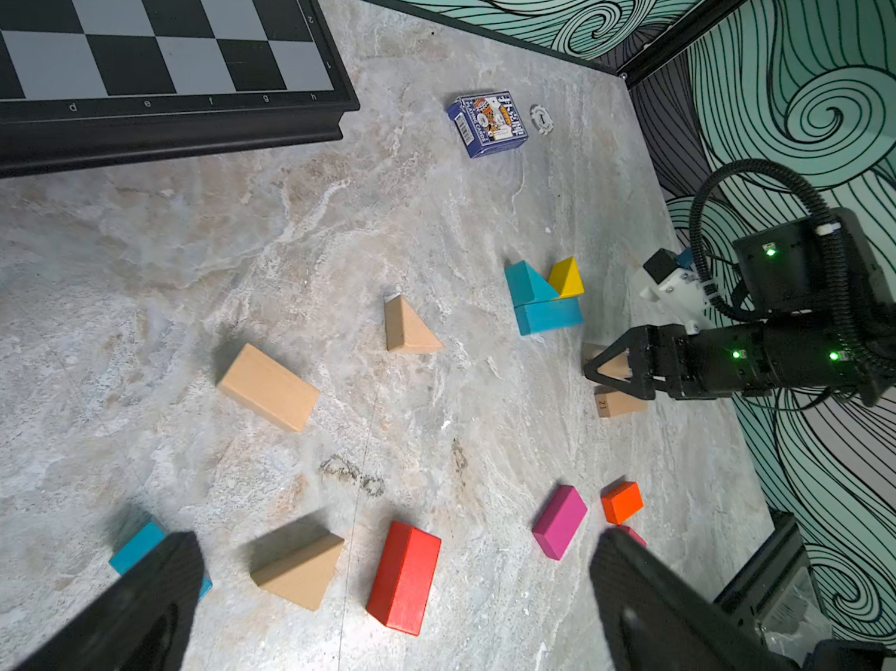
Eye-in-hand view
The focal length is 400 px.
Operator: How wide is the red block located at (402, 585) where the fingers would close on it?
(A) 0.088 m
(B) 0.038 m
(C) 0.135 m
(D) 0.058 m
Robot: B
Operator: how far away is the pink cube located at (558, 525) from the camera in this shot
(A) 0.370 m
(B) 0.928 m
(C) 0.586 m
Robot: A
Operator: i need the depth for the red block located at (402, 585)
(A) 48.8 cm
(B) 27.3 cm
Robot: B
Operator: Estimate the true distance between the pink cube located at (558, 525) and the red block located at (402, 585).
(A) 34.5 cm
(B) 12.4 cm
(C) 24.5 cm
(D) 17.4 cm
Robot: D
